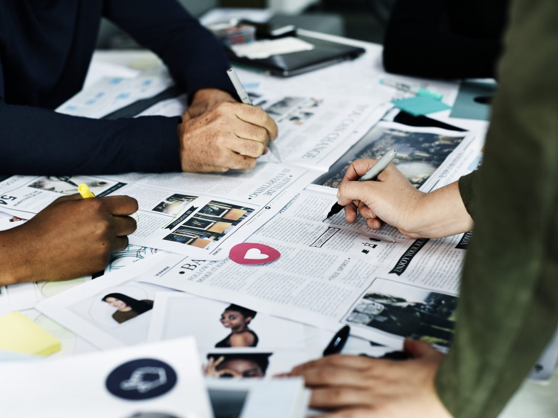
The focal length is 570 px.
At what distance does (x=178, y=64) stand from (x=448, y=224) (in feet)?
3.05

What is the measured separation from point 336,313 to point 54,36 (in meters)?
1.12

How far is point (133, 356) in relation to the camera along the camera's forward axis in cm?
49

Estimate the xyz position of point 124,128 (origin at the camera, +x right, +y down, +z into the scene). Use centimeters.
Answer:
(-30, -15, 109)

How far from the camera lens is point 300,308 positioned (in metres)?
0.72

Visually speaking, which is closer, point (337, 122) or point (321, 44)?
point (337, 122)

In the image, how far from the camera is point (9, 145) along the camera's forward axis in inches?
41.3

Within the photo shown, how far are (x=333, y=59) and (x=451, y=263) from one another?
1.02 meters

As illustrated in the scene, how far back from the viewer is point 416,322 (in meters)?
0.69

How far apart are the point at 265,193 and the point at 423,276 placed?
0.35 meters

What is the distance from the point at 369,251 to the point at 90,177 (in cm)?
58

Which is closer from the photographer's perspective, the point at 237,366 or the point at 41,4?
the point at 237,366

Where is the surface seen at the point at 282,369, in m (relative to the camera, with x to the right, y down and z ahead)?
(0.00, 0.18, 0.63)

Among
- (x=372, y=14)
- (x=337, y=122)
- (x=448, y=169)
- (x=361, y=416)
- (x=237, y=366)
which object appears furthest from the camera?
(x=372, y=14)

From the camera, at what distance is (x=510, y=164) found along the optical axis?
1.40 ft

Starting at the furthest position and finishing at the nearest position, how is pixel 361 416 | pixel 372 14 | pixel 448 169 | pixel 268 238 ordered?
pixel 372 14, pixel 448 169, pixel 268 238, pixel 361 416

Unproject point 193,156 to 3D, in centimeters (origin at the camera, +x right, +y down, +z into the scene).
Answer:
(-16, -10, 108)

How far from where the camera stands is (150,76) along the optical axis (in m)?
1.63

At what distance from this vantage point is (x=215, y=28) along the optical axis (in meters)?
1.86

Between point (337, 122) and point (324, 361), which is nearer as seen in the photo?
point (324, 361)

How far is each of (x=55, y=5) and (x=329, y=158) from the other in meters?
0.83

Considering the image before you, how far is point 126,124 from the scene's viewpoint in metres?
1.10

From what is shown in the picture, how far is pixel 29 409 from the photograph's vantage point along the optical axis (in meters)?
0.45
